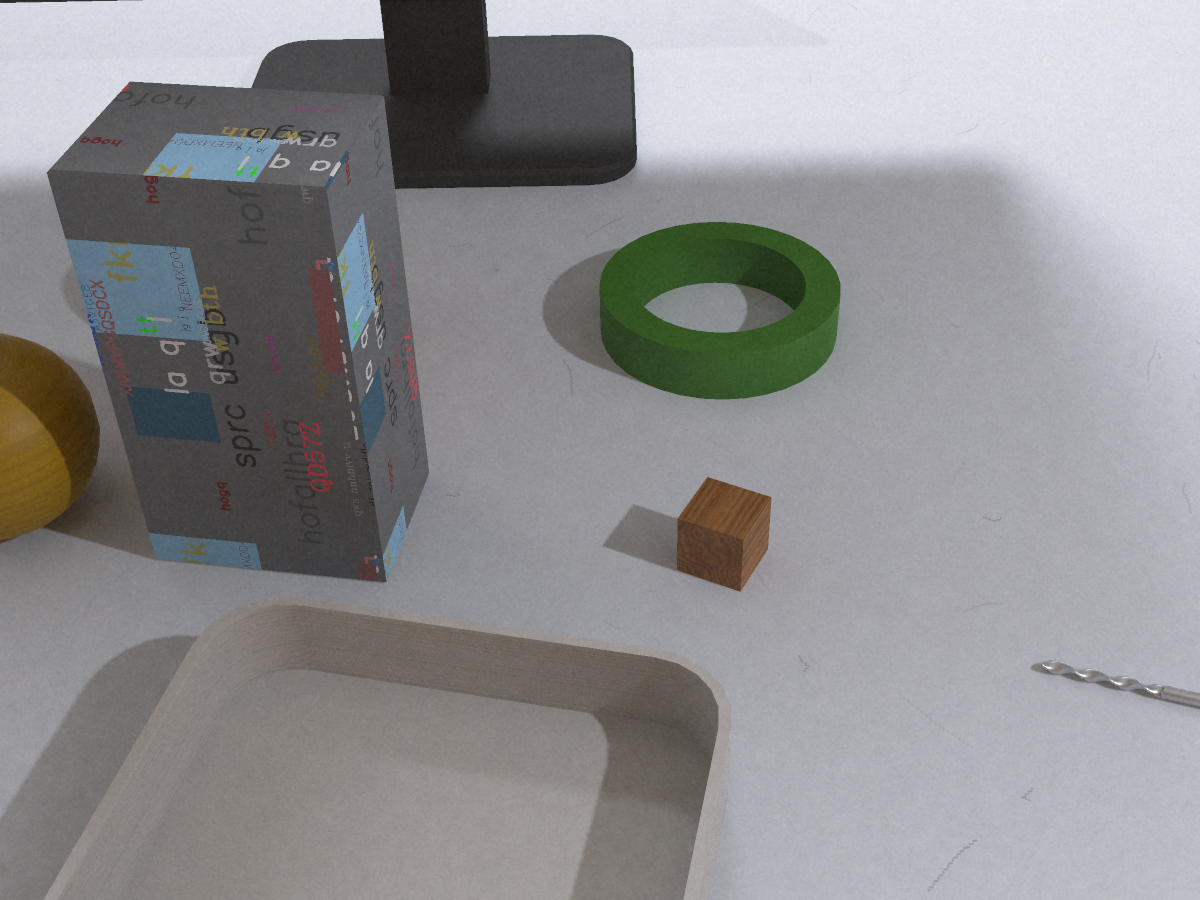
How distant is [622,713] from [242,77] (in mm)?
547

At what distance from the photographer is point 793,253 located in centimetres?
68.2

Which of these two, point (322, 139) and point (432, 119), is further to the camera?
point (432, 119)

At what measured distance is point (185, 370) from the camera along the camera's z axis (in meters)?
0.506

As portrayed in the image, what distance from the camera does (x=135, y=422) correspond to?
524mm

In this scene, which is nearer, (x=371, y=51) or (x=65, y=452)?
(x=65, y=452)

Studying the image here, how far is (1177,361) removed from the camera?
0.652 meters

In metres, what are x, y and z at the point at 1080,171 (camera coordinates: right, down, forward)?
(0.251, -0.145, 0.784)

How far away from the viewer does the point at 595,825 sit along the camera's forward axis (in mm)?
465

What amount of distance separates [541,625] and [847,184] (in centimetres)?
34.7

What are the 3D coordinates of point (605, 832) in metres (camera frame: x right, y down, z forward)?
(0.002, 0.118, 0.463)

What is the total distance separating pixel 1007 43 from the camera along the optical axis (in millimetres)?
907

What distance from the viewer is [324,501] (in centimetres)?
53.4

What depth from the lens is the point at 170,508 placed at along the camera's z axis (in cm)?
54.9

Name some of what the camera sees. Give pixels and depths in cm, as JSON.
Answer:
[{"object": "box", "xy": [252, 321], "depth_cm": 48.8}, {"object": "monitor", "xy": [476, 96], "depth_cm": 84.4}]

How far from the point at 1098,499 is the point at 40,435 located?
398 mm

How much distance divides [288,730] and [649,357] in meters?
0.229

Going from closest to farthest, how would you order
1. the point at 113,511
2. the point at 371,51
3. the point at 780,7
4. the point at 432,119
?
the point at 113,511 < the point at 432,119 < the point at 371,51 < the point at 780,7
